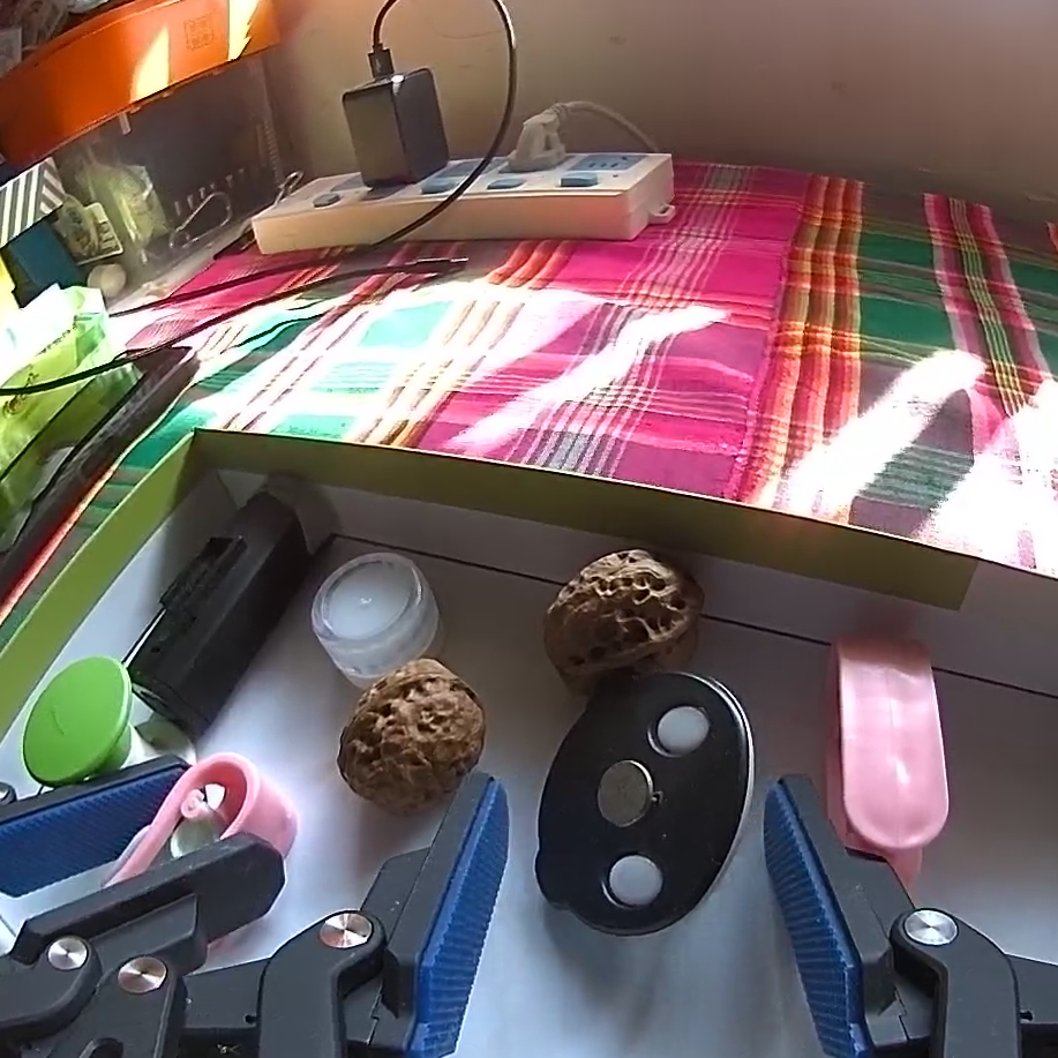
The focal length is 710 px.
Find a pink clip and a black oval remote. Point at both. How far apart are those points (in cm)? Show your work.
Pink clip: at (887, 780), depth ≈ 10.5 cm
Black oval remote: at (644, 796), depth ≈ 10.5 cm
Difference in the image plane ≈ 3.8 cm
Depth difference = 10.5 − 10.5 = 0.0 cm
Total distance = √(difference in the image plane² + depth difference²) = √(3.8² + 0.0²) = 3.8 cm
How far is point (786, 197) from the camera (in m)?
0.331
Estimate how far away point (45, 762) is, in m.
0.109
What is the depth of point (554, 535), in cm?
15.3
